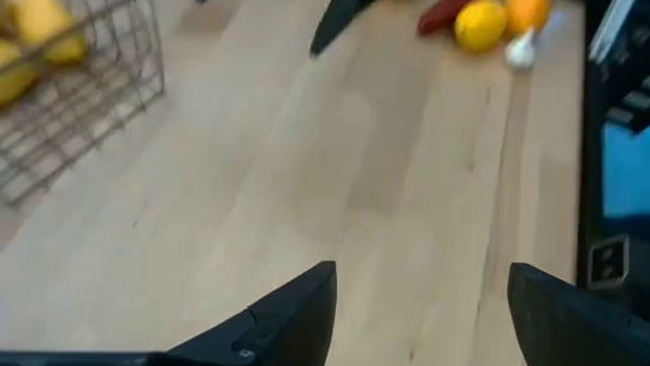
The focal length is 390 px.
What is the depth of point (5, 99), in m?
0.334
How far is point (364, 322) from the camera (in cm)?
32.5
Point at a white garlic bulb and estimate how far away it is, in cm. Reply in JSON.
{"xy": [519, 52], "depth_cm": 46.5}
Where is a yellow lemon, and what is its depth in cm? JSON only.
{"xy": [482, 21], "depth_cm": 44.3}
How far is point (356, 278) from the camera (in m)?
0.339
